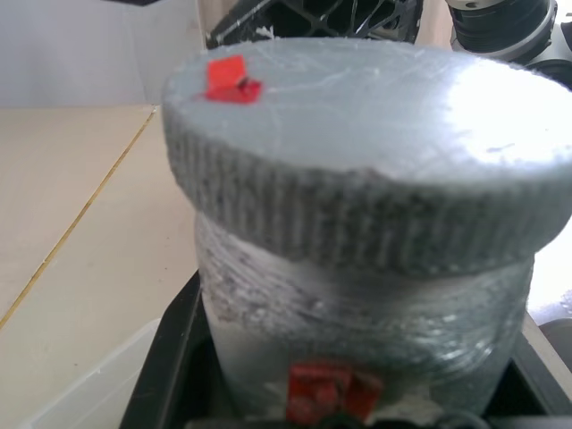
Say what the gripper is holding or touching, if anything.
The gripper appears to be holding a silver cylindrical container with a ridged lid.
Report the depth value at the spot at (29,337). In cm, please.
25.9 cm.
In terms of depth, which comes first from the camera: the spot at (21,316) or the spot at (249,314)?
The spot at (249,314).
Would you say the spot at (105,164) or the lid at (375,178) is farther from the camera?
The spot at (105,164).
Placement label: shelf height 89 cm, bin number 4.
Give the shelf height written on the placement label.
89 cm
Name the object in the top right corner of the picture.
It is a black and silver cylindrical object that looks like part of some equipment.
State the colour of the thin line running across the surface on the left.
The thin line is yellow.
Checking: how far is the spot at (519,366) from my camera right now (cm)?
6.4 cm.
